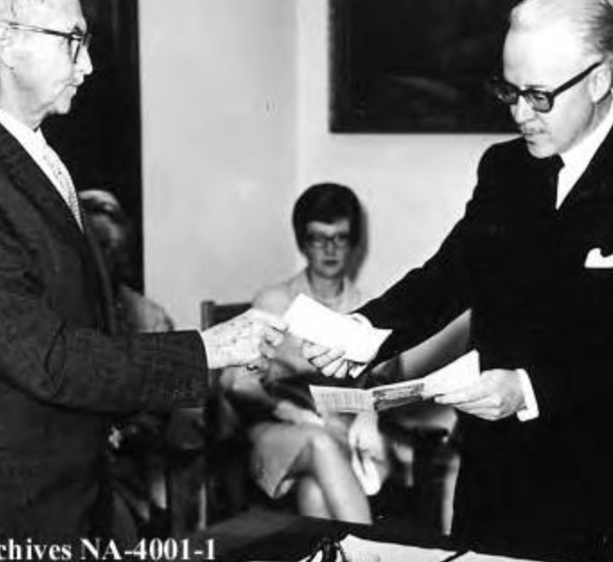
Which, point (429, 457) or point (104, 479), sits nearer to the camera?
point (104, 479)

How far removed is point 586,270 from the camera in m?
2.55

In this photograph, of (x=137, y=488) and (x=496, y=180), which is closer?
(x=496, y=180)

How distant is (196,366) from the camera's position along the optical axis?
2335 mm

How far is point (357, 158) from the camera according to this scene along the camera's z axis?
509cm

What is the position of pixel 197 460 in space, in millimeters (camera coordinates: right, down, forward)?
(-397, 653, 4308)

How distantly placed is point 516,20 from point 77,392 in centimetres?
122

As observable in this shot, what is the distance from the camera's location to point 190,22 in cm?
455

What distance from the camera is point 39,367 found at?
213 centimetres

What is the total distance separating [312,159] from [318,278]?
2.76ft

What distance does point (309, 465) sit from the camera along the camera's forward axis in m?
4.20

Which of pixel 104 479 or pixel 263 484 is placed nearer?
pixel 104 479

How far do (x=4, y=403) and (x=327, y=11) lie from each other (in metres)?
3.24

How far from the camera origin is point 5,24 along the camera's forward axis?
7.52ft

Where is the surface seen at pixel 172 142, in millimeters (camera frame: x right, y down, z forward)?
(-511, -529, 4525)

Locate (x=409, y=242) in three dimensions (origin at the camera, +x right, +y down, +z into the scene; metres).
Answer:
(0.43, -0.16, 4.99)

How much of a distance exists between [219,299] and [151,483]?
906 mm

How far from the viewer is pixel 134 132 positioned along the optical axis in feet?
14.0

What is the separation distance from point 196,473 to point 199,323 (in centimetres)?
64

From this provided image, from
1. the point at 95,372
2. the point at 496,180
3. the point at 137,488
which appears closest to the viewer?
the point at 95,372

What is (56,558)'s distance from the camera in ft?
7.21

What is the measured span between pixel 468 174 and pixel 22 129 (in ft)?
9.17

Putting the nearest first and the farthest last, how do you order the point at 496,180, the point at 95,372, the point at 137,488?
the point at 95,372 → the point at 496,180 → the point at 137,488
